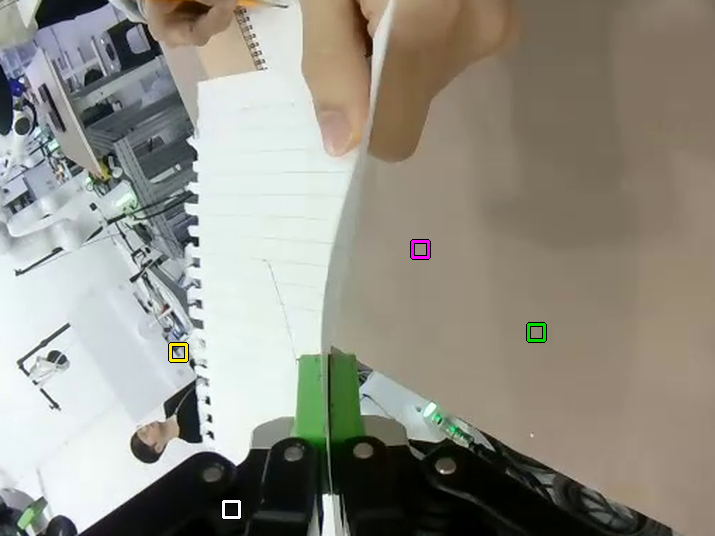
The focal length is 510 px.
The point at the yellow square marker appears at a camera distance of two hundred twenty-nine centimetres.
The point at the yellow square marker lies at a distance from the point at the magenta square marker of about two hundred ten centimetres.
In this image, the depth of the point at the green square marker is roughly thirty-seven centimetres.
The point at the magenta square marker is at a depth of forty-three centimetres.
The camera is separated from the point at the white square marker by nine centimetres.
